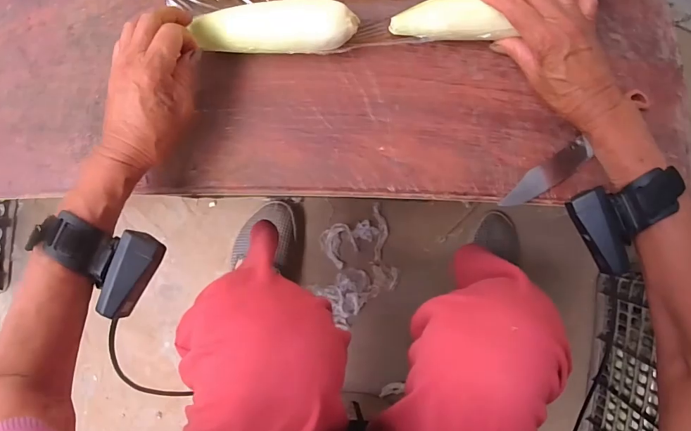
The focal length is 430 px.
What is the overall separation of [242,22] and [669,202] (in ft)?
1.184

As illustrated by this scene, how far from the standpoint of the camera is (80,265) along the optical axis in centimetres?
27.4

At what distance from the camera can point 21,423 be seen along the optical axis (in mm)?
185

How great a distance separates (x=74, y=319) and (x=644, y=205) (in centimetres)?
42.9

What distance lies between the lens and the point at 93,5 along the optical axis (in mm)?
369

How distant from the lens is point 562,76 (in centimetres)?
28.9

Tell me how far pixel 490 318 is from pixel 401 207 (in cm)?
43.0

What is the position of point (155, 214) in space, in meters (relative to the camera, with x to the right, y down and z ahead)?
(-0.311, -0.005, 0.663)

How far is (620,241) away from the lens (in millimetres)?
288

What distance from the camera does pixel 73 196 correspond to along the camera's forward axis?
276 millimetres

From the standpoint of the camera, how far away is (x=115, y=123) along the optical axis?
291 mm

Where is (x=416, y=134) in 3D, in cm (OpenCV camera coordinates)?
(6.1, -7.0, 36.6)

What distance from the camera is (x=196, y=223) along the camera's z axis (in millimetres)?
666

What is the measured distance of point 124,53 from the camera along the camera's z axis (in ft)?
0.947

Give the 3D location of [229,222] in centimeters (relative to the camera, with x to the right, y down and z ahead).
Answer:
(-18.2, 1.0, 66.1)

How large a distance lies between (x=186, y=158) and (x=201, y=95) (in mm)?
62
